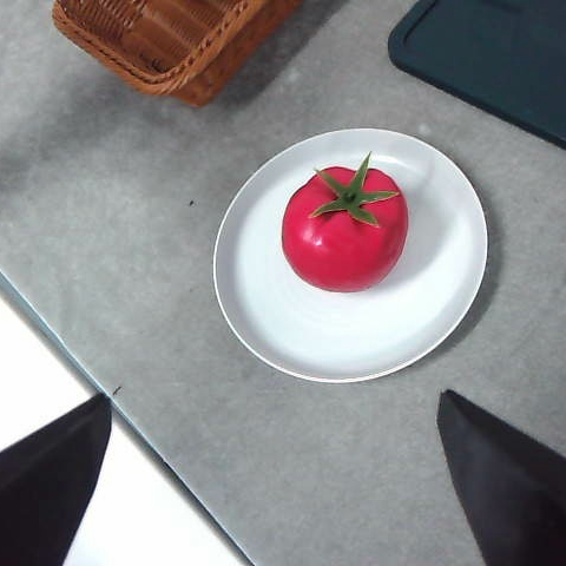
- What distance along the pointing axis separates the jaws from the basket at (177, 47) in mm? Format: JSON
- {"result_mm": 430}
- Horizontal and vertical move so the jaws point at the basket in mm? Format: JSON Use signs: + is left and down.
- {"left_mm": 89, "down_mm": -95}
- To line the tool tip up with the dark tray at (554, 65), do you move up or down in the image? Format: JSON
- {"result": "up"}
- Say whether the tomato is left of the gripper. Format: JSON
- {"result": false}
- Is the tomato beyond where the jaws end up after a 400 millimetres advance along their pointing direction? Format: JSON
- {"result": false}
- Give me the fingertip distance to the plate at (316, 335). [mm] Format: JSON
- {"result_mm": 238}
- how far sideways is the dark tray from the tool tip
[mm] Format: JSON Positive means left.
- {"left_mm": -195}
